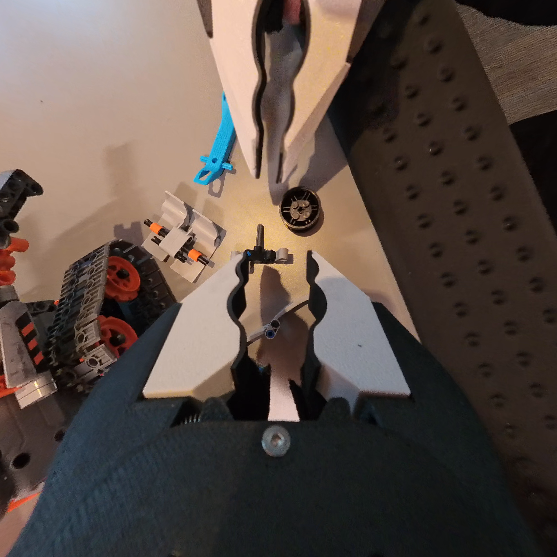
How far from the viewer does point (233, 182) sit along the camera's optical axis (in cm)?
19.4

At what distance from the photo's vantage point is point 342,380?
0.07 metres

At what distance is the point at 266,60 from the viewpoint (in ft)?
0.62

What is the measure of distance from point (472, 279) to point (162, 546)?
0.19 m

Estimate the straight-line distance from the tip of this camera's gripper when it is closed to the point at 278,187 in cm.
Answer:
7.0

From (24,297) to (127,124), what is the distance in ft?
0.61

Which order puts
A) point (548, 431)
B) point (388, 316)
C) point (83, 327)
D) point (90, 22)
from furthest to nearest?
point (90, 22) → point (548, 431) → point (83, 327) → point (388, 316)

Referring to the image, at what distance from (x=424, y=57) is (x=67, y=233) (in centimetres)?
31.5

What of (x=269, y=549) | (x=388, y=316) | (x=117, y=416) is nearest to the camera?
(x=269, y=549)

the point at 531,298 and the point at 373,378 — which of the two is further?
the point at 531,298

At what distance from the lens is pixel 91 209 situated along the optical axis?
0.21 m

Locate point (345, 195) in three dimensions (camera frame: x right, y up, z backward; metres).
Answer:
(0.053, 0.065, -0.183)

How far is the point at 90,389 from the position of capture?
13.4 cm

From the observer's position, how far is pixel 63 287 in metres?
0.16

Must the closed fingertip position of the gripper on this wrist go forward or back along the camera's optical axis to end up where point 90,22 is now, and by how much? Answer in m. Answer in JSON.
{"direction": "forward", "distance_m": 0.055}

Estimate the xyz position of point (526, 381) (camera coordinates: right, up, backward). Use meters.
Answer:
(0.162, -0.067, -0.152)

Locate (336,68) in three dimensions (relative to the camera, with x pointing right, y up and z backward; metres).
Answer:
(0.027, 0.097, -0.108)

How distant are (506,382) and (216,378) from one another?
193mm

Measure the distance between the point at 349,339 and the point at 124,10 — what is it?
0.32 metres

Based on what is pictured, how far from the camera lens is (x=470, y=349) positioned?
15.7cm

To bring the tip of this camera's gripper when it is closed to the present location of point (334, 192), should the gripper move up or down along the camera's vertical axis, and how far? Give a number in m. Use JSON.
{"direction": "up", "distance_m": 0.052}

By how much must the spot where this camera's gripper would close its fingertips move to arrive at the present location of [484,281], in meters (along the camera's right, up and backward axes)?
(0.136, -0.017, -0.003)

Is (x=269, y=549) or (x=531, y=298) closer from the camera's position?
(x=269, y=549)

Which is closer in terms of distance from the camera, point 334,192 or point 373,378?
point 373,378

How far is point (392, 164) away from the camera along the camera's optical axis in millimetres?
162

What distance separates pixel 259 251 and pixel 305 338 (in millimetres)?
79

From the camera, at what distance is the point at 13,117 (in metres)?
0.22
